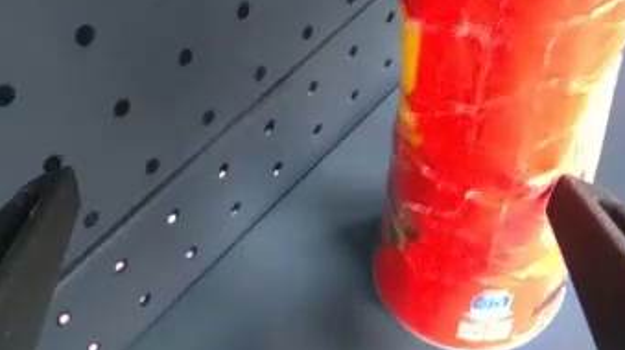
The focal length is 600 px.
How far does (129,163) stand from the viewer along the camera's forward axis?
178mm

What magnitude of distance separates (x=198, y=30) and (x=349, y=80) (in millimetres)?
91

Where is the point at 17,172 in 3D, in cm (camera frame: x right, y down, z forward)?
(-7.5, -0.1, 14.8)

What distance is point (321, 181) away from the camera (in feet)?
0.853

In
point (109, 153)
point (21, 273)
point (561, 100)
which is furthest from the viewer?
point (109, 153)

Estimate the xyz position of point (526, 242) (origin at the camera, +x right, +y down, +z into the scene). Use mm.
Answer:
(56, 18, 163)

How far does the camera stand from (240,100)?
0.205m

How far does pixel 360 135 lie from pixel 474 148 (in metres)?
0.134

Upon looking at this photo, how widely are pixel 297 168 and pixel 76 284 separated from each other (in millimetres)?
105

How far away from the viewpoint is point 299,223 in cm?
24.8

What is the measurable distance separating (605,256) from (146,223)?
0.135 meters

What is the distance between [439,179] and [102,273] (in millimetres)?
109

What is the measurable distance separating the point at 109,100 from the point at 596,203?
0.119 metres

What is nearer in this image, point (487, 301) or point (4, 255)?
point (4, 255)

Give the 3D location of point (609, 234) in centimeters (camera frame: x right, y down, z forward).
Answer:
(5.1, 1.1, 10.9)

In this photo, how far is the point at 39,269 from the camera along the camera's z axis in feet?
0.334

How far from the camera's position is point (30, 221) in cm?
10.0

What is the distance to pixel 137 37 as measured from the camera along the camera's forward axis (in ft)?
0.526

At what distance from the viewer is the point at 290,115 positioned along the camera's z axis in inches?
9.17

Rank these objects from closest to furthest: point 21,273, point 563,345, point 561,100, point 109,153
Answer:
1. point 21,273
2. point 561,100
3. point 109,153
4. point 563,345

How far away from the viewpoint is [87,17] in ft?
0.478

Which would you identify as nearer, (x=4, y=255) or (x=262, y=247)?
(x=4, y=255)

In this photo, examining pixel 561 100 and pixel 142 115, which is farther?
pixel 142 115
